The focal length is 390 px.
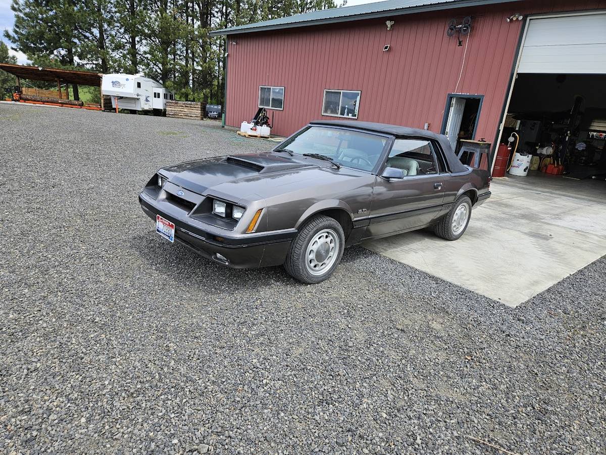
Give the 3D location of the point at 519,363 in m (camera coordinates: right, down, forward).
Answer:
(1.47, 0.92, 2.64)

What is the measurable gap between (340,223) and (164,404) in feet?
7.09

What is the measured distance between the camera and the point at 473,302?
3.45 m

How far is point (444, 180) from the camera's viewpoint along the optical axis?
4.58m

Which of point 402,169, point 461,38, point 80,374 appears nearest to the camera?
point 80,374

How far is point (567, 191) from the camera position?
408 inches

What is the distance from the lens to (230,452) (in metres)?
1.74

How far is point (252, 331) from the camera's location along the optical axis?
267 cm

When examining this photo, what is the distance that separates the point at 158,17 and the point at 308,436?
34.1m

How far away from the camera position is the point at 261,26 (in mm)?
15844

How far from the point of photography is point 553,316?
333 centimetres

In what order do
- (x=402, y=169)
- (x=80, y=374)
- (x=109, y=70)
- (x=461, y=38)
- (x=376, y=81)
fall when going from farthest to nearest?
(x=109, y=70)
(x=376, y=81)
(x=461, y=38)
(x=402, y=169)
(x=80, y=374)

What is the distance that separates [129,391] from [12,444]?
0.50 metres

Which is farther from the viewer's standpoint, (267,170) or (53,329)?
(267,170)

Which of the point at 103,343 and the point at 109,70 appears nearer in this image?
the point at 103,343

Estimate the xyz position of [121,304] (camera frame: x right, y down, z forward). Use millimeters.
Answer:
(-1312, 553, 2799)

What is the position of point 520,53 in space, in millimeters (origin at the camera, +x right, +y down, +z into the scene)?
(5497, -4399, 9789)

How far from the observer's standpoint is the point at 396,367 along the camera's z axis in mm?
2457

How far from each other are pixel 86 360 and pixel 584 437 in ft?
8.99

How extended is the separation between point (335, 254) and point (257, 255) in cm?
87

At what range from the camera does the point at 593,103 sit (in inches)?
677

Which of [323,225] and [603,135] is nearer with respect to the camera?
[323,225]

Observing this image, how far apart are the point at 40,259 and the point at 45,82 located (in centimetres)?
3990
